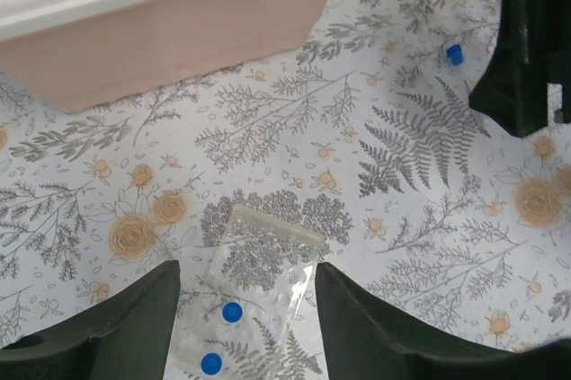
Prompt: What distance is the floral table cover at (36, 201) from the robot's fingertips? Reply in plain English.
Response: My estimate: 0.270 metres.

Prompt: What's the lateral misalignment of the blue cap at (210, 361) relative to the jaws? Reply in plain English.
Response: Looks like 0.024 metres to the left.

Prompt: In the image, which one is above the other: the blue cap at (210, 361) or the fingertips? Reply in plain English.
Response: In the image, the fingertips are above the blue cap at (210, 361).

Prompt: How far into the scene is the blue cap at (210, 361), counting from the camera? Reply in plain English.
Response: 0.236 metres.

